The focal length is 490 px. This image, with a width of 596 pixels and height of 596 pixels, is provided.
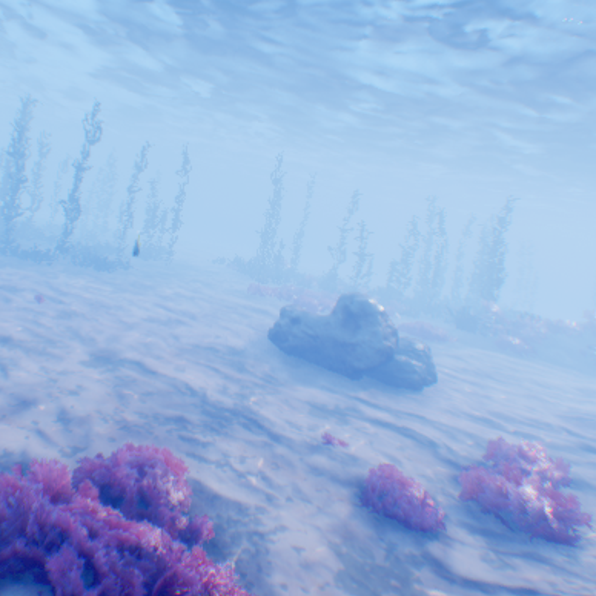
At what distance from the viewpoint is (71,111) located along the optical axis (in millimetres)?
55007

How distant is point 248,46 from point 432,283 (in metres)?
19.3

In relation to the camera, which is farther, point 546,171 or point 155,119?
point 155,119

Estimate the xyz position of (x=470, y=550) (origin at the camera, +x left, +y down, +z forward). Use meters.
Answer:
(-2.25, 3.31, 7.56)

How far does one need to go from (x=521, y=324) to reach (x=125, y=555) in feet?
86.0

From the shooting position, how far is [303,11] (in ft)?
61.5

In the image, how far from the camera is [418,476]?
31.5 ft

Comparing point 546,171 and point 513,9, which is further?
point 546,171

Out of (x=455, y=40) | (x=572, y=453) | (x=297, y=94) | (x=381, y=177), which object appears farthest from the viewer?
(x=381, y=177)

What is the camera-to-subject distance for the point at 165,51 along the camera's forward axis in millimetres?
26525

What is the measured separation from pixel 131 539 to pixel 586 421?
1340 cm

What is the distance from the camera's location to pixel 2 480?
5620 mm

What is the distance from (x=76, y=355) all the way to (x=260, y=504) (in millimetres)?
6187

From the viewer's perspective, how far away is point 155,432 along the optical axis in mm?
8649

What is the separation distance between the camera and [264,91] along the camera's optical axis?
3171 cm

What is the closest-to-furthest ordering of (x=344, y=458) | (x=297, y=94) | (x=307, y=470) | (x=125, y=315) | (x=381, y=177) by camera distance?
(x=307, y=470) → (x=344, y=458) → (x=125, y=315) → (x=297, y=94) → (x=381, y=177)

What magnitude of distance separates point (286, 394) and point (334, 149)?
41.5 meters

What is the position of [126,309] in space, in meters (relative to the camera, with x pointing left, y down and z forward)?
(6.00, 0.33, 16.73)

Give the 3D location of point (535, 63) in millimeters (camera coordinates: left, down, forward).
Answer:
(-9895, -9973, 20686)

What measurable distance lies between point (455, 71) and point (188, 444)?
70.9ft

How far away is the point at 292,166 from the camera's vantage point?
6947cm

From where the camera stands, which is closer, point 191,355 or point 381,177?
point 191,355

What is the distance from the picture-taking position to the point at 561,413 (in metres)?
15.4
